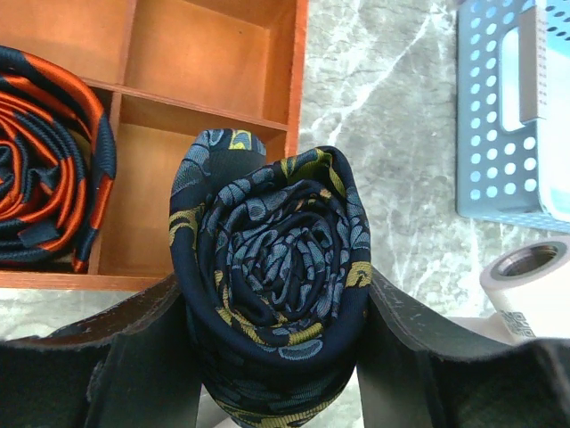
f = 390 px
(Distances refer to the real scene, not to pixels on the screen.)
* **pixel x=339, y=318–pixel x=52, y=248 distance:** 12 centimetres
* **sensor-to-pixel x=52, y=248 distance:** 15 centimetres
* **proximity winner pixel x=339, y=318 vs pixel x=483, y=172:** pixel x=339, y=318
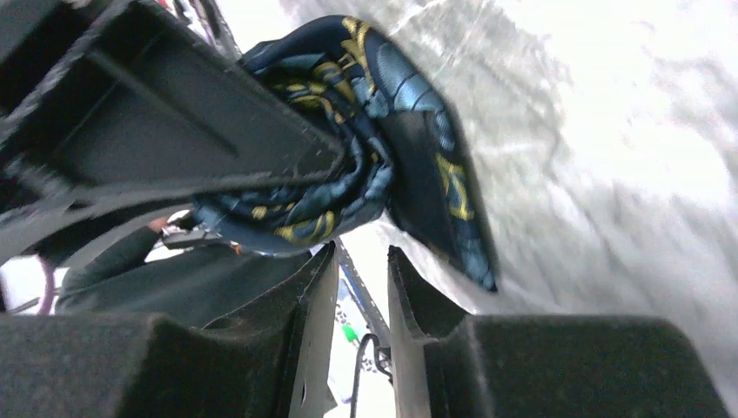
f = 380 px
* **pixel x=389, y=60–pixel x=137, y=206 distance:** 12 centimetres
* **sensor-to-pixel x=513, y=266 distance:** 10 centimetres
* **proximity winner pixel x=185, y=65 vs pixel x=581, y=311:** pixel x=581, y=311
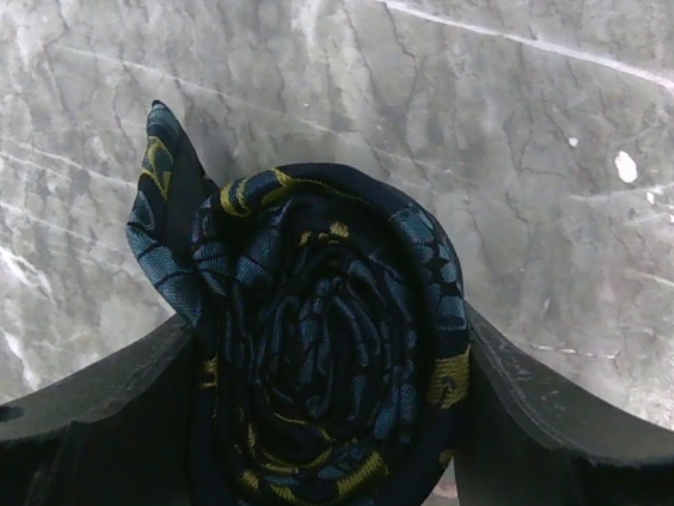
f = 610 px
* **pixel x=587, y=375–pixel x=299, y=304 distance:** 8 centimetres
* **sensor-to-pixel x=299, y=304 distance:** 13 centimetres
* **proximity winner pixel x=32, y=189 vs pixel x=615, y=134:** pixel x=615, y=134
